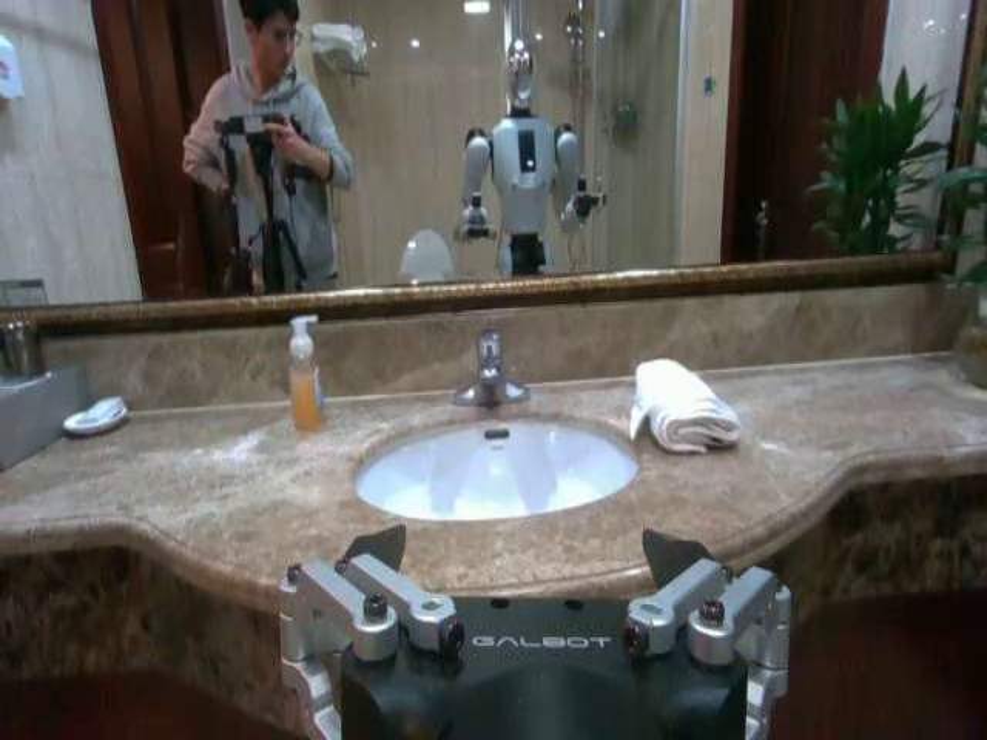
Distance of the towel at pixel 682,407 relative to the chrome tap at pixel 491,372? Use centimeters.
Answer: 30 cm
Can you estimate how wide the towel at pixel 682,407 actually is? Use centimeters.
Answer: 15 cm
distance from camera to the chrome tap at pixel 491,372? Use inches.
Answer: 32 in
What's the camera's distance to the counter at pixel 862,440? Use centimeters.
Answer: 71 cm
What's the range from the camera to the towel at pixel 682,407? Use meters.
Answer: 0.70 m
